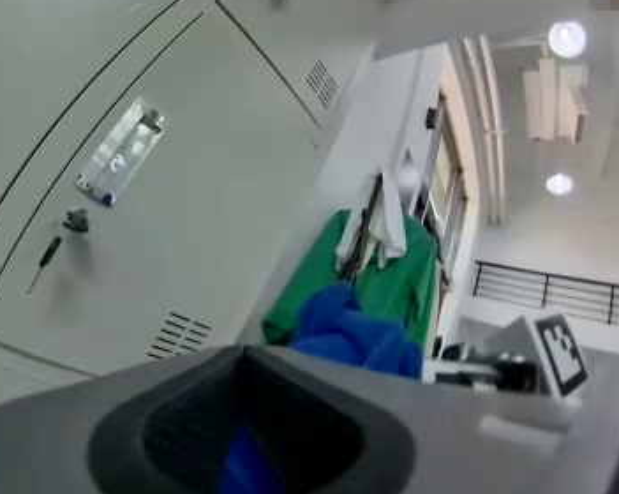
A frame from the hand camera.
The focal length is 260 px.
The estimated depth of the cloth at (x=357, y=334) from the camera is 5.2 in.
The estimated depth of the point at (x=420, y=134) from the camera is 82.2 in.
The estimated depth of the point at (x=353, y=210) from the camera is 43.1 in.
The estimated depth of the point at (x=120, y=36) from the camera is 6.6 in.
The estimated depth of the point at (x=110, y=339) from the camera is 8.8 in.
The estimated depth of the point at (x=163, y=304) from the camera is 10.5 in.
